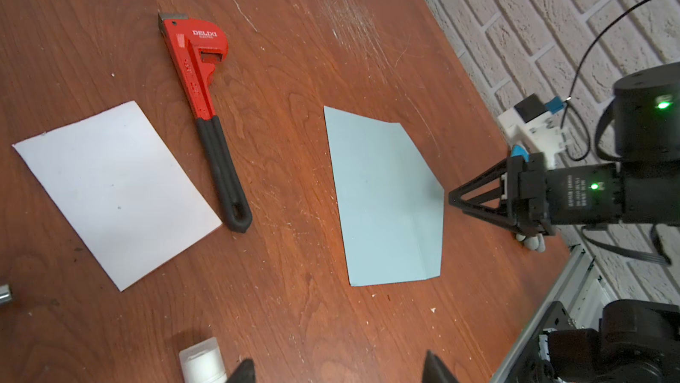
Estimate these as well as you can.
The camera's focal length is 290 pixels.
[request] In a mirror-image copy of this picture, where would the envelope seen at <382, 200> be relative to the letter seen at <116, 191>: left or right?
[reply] Left.
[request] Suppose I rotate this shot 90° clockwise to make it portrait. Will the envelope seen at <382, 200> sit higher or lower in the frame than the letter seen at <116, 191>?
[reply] Lower.
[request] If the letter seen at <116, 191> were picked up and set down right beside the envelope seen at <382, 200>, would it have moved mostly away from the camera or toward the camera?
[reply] Away from the camera.
